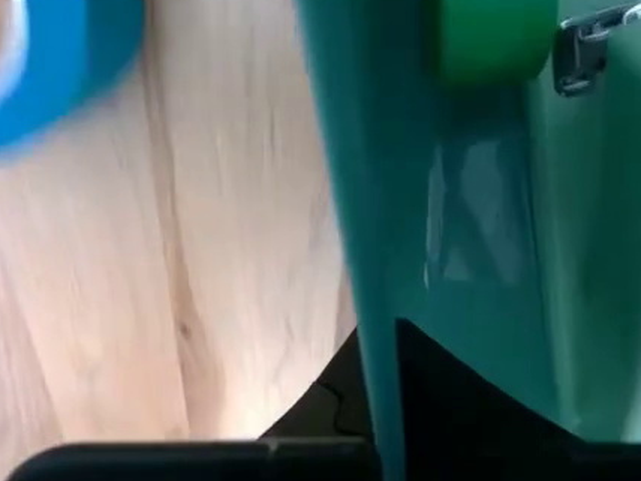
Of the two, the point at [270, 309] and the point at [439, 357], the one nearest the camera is the point at [439, 357].
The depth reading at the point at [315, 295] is 0.142 meters.
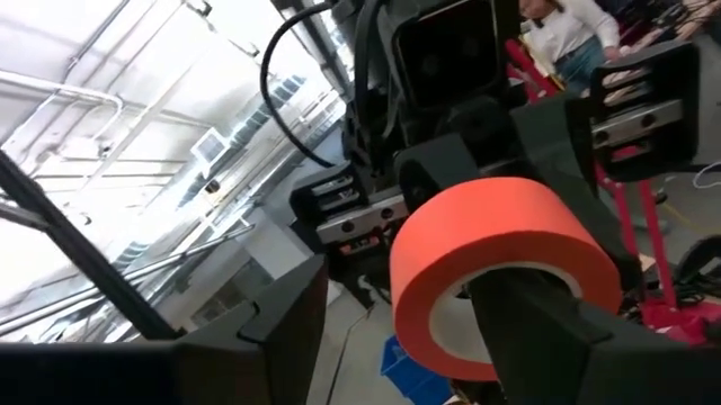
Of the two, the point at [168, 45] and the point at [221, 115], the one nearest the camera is the point at [168, 45].
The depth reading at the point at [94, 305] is 4.506 meters.
